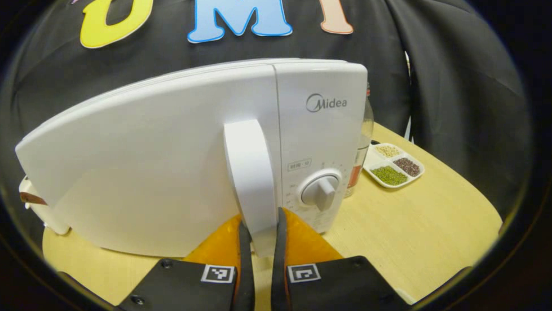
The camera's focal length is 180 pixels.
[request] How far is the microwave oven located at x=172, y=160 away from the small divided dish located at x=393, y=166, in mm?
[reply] 425 mm
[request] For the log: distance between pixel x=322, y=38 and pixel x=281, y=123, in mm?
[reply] 669 mm
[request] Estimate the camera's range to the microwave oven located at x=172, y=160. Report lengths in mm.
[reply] 113 mm
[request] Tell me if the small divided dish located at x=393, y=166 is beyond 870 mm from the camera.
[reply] Nope
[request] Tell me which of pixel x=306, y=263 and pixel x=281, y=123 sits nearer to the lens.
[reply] Pixel x=306, y=263
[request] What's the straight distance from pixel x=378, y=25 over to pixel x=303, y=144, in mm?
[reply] 946 mm
